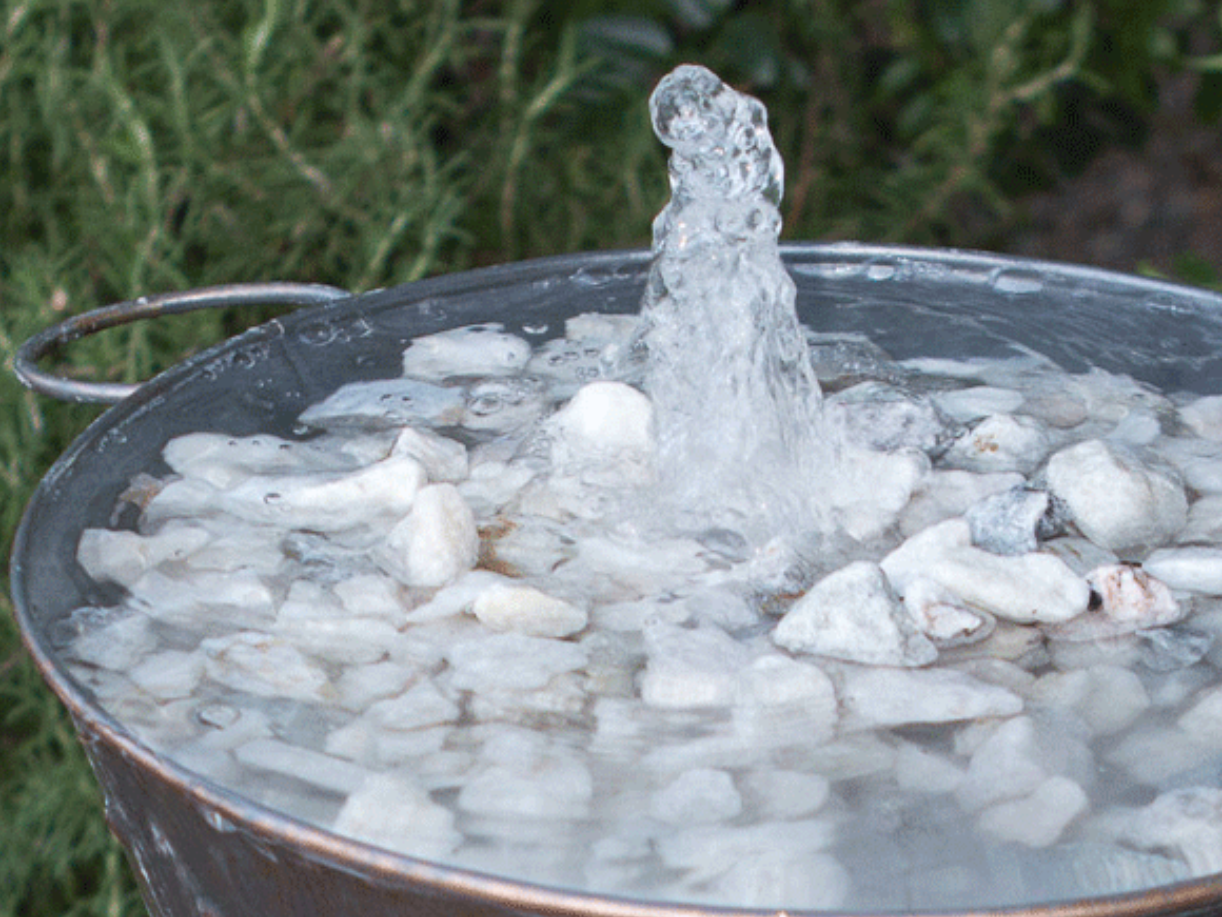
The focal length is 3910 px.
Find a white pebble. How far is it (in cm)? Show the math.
Pixel: (854, 620)
Opposite edges: (789, 610), (936, 648)
Apparent span = √((936 - 789)² + (648 - 610)²) = 152 px
Real span ≈ 3.4 cm
Distance = focal length · real span / apparent span = 3910 · 3.4 / 152 = 87.5 cm
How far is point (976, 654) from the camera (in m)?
0.876
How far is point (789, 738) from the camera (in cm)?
84.2
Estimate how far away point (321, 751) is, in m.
0.832
